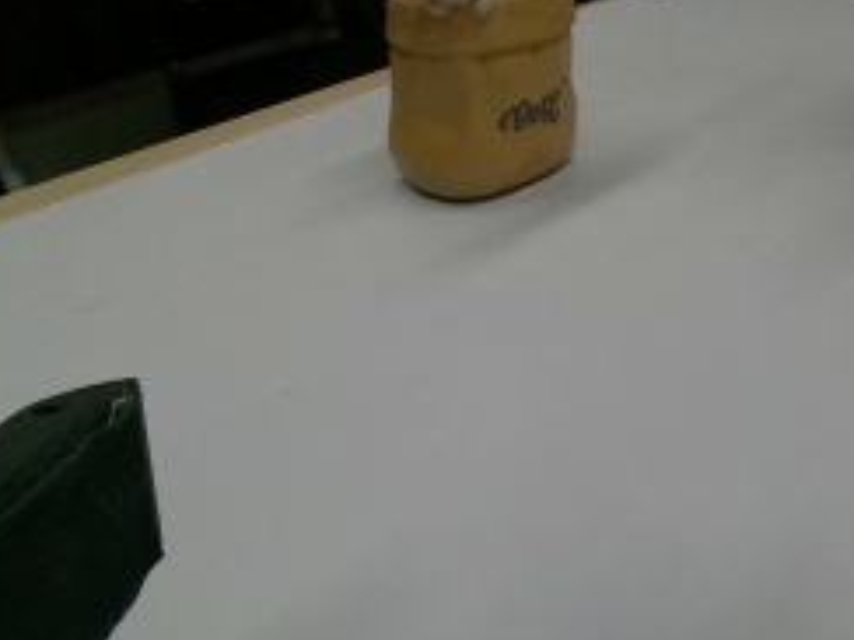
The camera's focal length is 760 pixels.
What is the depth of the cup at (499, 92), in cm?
31.8
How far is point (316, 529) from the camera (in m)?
0.189
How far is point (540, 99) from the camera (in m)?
0.311
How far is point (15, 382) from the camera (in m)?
0.254
